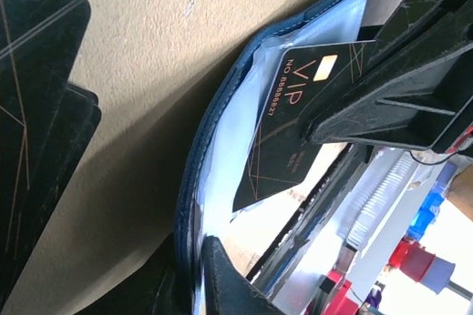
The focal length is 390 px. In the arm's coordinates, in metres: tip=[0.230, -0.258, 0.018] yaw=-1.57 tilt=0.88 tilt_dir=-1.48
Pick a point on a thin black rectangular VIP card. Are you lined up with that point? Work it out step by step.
Thin black rectangular VIP card: pixel (282, 156)
Where the gripper would land, going straight down: (168, 224)
Offset right in the image ≈ 0.064 m
Offset up in the image ≈ 0.000 m
Image right, in the arm's axes = (cos(yaw), sin(yaw)) = (cos(-1.57), sin(-1.57)) = (0.001, -1.000)
Image up, in the arm's axes = (-sin(yaw), cos(yaw)) = (1.000, 0.001)
Move = offset right × image right + offset up × image up = 0.064 × (0.001, -1.000) + 0.000 × (1.000, 0.001) = (0.000, -0.064) m
Target = tip + move = (0.230, -0.258) + (0.000, -0.064) = (0.230, -0.322) m
Length of the move = √(0.000² + (-0.064)²) = 0.064 m
Lined up (within 0.02 m)? 0.064 ≥ 0.02, so no
